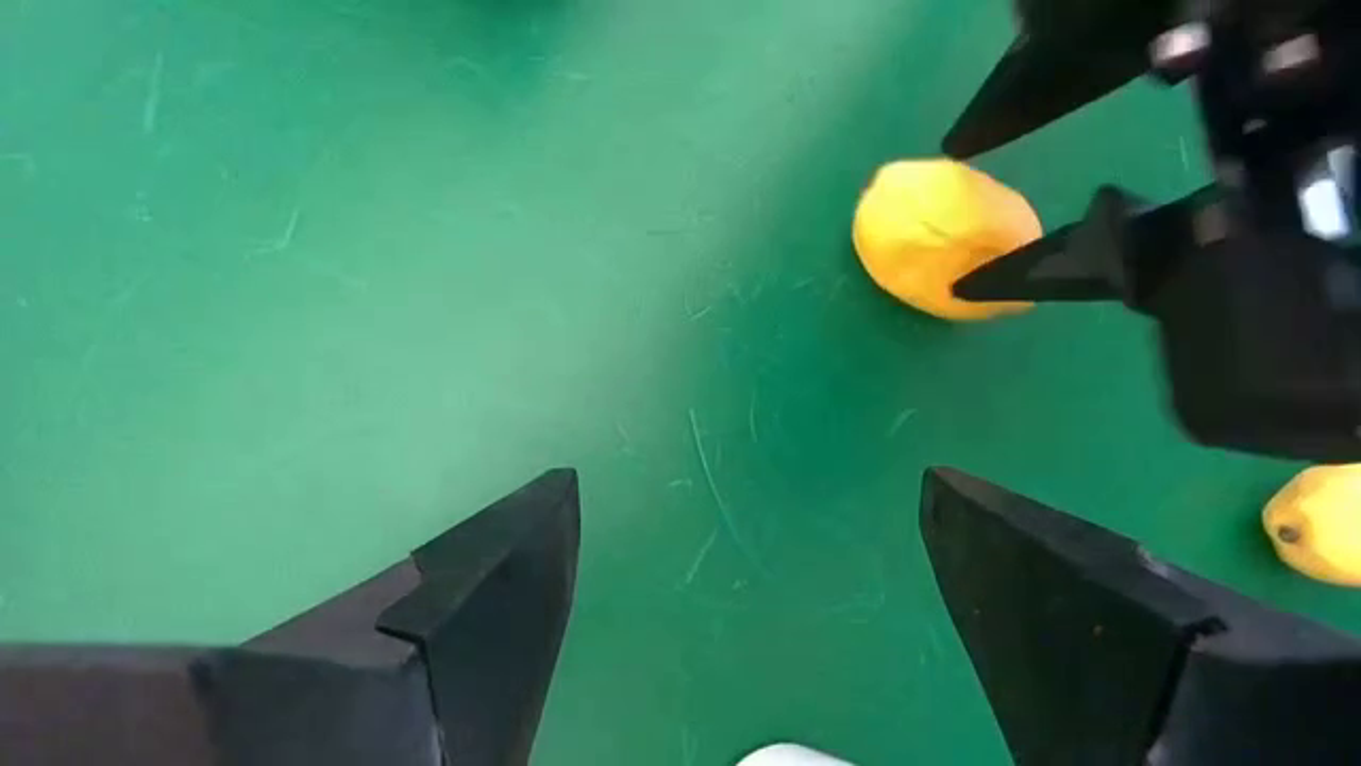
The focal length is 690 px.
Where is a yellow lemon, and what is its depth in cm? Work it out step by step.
Position in the image: (943, 220)
Edge pixels: (934, 314), (957, 162)
Size in pixels = sqrt((957 - 934)^2 + (314 - 162)^2) = 154 px
Physical size: about 5.3 cm
Distance = focal length * physical size / size in pixels = 690 * 5.3 / 154 = 23.7 cm
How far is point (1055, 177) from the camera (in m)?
0.304
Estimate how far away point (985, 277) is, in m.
0.215
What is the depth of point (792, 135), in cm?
27.0
